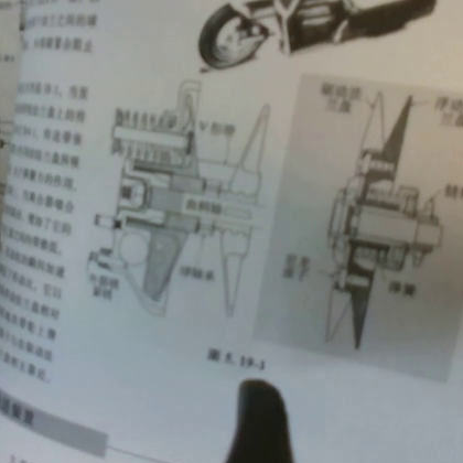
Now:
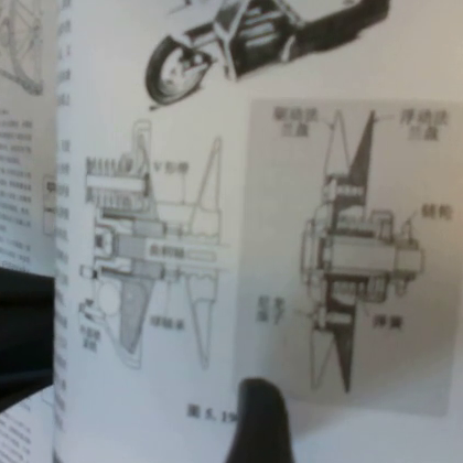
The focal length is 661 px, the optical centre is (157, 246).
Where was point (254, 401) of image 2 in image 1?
on the gripper
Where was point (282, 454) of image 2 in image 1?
on the gripper
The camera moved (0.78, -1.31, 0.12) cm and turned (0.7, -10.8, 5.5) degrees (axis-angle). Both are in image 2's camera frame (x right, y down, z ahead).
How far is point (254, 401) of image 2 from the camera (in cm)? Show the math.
In image 1: it moves with the camera, so can't triangulate
Depth ≈ 10.6 cm
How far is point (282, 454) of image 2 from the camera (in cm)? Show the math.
In image 1: it moves with the camera, so can't triangulate
Depth ≈ 9.1 cm
